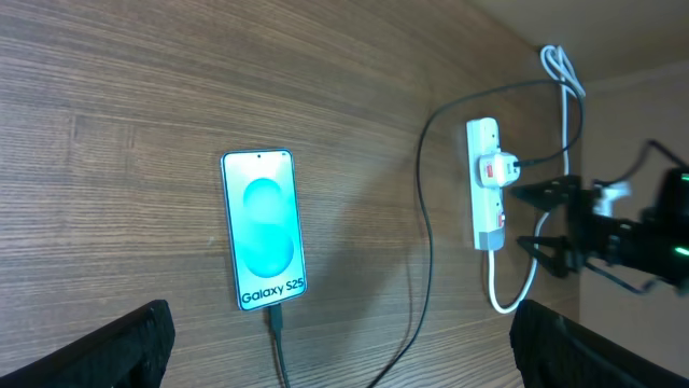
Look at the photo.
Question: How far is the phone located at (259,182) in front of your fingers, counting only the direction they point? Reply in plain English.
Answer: Ignoring sideways offset, the phone located at (259,182) is ahead of the fingertips along the gripper's pointing direction by 0.230m.

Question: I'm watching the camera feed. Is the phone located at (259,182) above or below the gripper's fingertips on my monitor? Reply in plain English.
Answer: In the picture, the phone located at (259,182) is above the gripper's fingertips.

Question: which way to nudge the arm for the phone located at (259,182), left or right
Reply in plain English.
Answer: With the gripper as reference, the phone located at (259,182) sits to the left.

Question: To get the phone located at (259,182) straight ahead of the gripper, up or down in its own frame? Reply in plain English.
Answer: To aim directly at the phone located at (259,182), the end effector must shift, in its own frame, down.

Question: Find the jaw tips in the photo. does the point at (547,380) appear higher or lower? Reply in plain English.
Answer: The point at (547,380) is lower in the photo.

